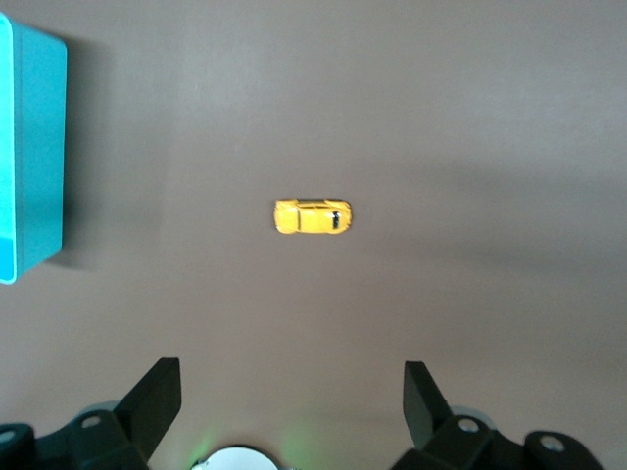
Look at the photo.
Query: Is the yellow beetle car left or right of the gripper, and by how much? [mm]
Result: 6 right
Query: On the wrist camera, does the arm need to shift up or down to be pointed dead at the yellow beetle car?
Result: up
Query: What's the remaining forward stroke to the yellow beetle car? [mm]
Result: 368
